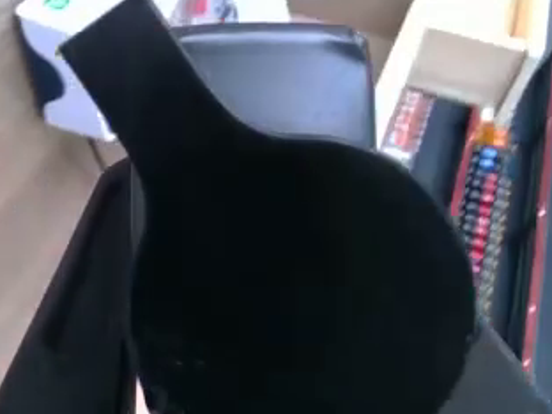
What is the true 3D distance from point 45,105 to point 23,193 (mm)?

92 millimeters or so.

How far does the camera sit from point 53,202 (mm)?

The camera is 554 millimeters from point 53,202.

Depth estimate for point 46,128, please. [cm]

Close to 49.2 centimeters.

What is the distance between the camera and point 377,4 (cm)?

I'd estimate 96.5 centimeters.

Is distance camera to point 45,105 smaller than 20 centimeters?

No.

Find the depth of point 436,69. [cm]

It's 104.4 centimeters away.

